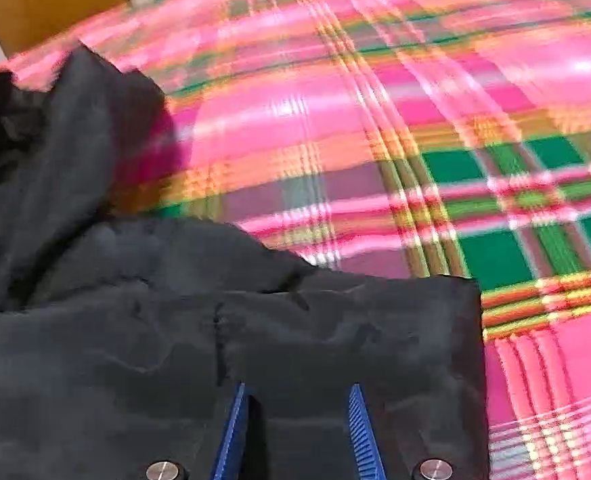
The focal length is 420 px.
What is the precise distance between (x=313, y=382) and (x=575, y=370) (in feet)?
0.397

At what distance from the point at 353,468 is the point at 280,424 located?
0.089ft

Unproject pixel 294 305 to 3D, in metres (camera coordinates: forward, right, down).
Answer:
(0.147, 0.000, 0.023)

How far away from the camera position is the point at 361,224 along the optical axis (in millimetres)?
227

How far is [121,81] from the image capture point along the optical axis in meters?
0.245

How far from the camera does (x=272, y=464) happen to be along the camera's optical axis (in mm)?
113

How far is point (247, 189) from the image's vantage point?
0.267 meters

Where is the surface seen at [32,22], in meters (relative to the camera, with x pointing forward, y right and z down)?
(1.668, -1.377, -1.211)

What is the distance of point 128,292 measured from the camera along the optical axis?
17.7 cm

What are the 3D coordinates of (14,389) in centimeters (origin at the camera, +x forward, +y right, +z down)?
(14.3, -12.4, 6.2)

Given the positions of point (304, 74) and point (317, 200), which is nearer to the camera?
point (317, 200)

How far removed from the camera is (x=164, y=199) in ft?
0.916

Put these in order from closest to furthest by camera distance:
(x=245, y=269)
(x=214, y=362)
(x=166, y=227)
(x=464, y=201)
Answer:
(x=214, y=362)
(x=245, y=269)
(x=166, y=227)
(x=464, y=201)

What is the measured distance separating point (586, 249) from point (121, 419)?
0.771 ft

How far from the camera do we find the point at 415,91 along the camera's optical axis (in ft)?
1.016

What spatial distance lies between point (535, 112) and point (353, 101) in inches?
5.61

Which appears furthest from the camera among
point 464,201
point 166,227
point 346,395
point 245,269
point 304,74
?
point 304,74

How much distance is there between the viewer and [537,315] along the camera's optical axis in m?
0.170

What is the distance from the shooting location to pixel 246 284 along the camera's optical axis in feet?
0.547

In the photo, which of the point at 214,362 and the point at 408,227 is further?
the point at 408,227

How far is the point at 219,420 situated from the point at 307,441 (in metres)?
0.038

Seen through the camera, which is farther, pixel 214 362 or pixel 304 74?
pixel 304 74

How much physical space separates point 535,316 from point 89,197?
0.758ft
